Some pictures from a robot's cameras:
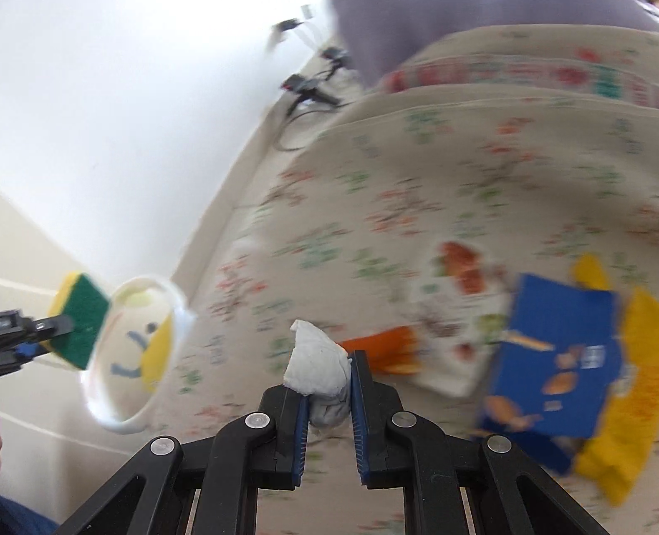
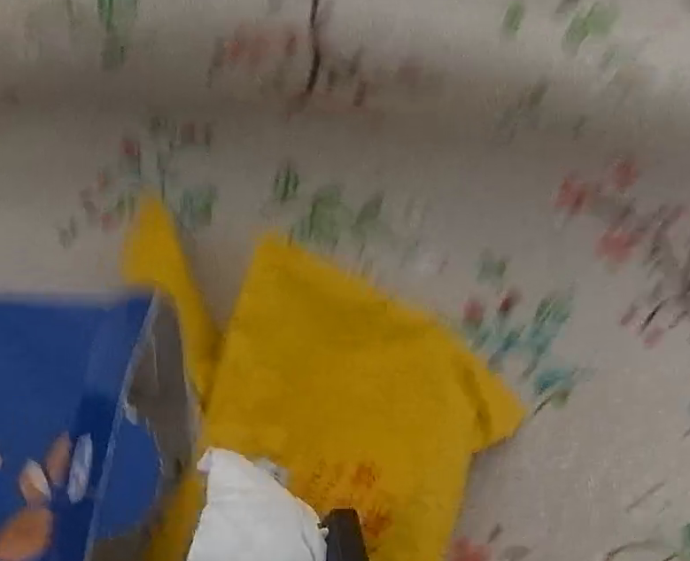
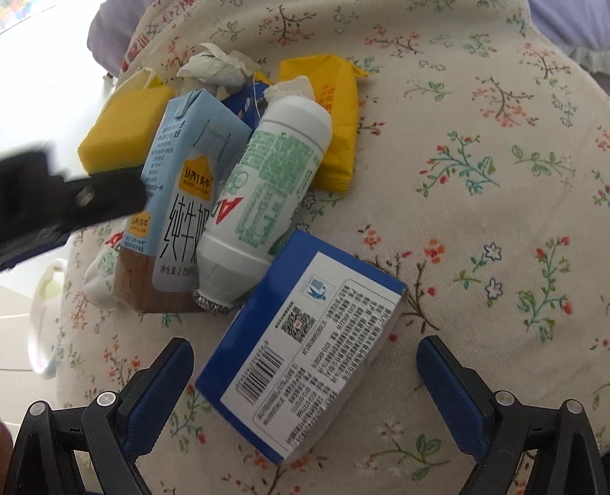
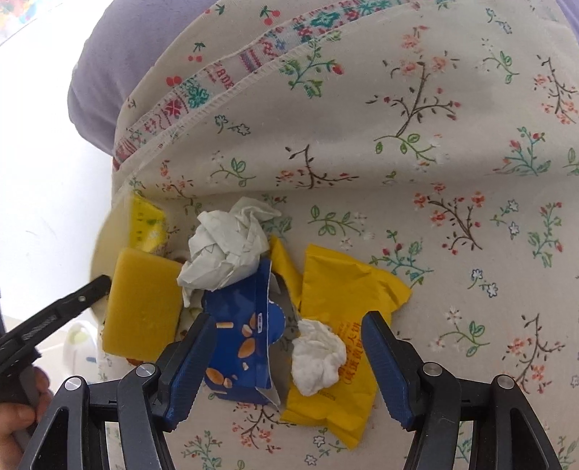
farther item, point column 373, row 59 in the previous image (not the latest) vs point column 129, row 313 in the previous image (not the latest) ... Point column 129, row 313 in the previous image (not the latest)
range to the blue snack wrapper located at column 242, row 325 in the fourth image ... 14.5 cm
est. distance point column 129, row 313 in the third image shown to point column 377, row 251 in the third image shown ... 23.5 cm
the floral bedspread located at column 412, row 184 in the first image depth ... 21.3 cm
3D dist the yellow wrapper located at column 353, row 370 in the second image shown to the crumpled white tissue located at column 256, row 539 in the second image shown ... 4.4 cm
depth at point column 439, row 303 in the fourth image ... 12.0 cm
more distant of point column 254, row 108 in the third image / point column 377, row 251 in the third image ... Point column 254, row 108 in the third image
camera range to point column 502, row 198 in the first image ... 17.4 cm
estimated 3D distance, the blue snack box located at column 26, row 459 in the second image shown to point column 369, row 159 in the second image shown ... 11.6 cm
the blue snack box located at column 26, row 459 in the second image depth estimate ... 10.4 cm
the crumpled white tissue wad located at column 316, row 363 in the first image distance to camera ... 9.5 cm
